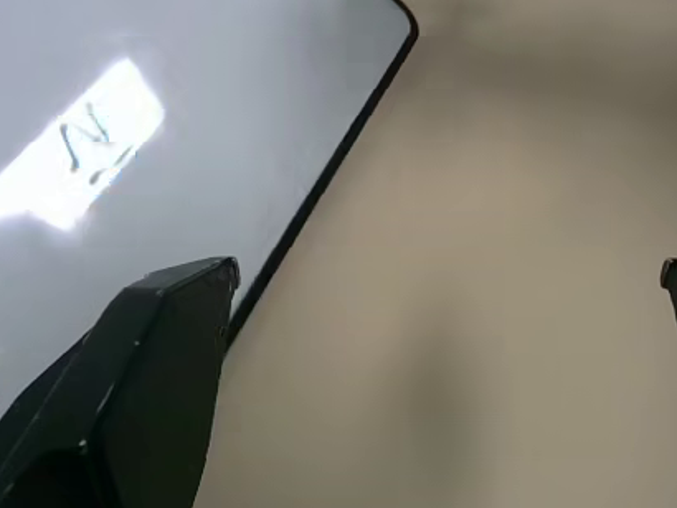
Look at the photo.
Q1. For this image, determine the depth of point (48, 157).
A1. 18.6 centimetres

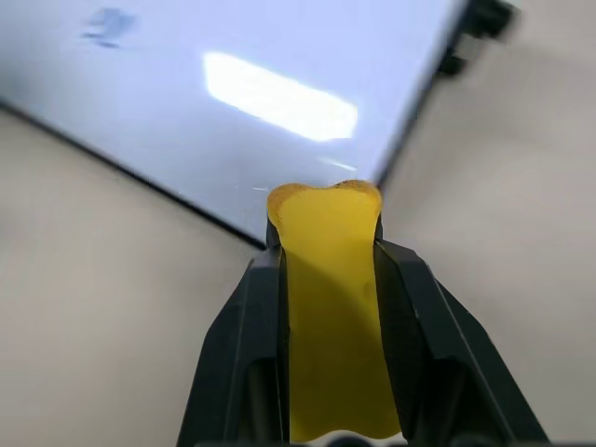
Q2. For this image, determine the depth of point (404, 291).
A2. 7.2 centimetres

